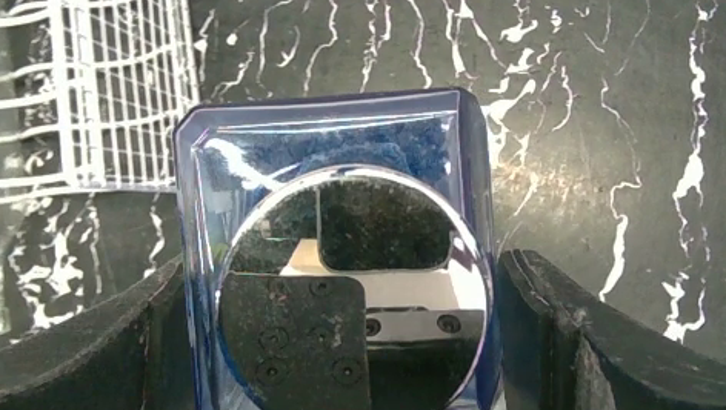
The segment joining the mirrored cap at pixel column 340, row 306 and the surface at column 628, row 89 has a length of 34cm.
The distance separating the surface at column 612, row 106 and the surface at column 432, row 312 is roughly 33cm.
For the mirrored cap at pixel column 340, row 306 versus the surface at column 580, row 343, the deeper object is the mirrored cap at pixel column 340, row 306.
